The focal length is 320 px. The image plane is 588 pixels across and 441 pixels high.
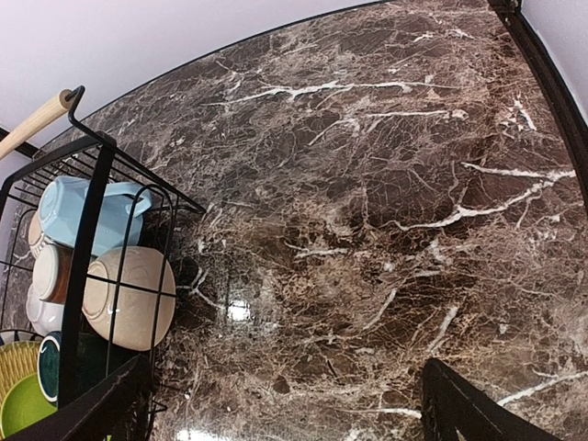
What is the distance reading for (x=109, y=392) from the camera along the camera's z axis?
0.220 feet

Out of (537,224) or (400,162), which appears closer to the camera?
(537,224)

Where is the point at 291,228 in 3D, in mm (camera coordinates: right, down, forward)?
(6, 7, 299)

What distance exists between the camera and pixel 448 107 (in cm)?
27.2

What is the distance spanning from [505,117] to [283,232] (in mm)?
251

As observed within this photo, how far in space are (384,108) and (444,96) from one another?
66 mm

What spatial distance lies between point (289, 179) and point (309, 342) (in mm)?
159

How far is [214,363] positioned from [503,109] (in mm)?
382

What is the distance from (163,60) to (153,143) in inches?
7.39

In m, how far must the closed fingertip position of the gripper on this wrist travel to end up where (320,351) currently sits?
0.171

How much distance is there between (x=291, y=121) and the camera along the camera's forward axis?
1.119 ft

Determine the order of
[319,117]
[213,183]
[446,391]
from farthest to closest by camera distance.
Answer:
[213,183]
[319,117]
[446,391]

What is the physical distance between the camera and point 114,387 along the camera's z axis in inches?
2.77

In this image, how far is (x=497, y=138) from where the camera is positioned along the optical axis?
24.3 centimetres

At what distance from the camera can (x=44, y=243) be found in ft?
1.065

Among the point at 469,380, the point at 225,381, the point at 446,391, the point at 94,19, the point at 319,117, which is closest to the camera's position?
the point at 446,391

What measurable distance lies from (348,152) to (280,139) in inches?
3.18

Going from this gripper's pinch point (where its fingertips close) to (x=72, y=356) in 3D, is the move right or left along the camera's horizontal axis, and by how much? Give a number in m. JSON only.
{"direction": "left", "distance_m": 0.150}

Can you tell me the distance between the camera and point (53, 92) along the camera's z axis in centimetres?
52.9

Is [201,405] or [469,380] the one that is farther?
[201,405]

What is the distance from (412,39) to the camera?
12.35 inches

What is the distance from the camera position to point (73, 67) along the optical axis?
0.475 m

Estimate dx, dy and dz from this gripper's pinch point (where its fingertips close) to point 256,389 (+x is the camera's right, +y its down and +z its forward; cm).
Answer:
(-2.7, 10.2, 16.7)

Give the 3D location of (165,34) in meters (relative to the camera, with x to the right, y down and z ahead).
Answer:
(-0.201, -0.313, 0.438)

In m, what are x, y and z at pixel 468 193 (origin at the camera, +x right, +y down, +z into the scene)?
(0.158, -0.024, 0.242)

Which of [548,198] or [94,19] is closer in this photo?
[548,198]

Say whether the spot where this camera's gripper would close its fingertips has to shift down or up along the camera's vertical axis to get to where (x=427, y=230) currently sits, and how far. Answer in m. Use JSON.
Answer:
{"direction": "up", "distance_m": 0.044}
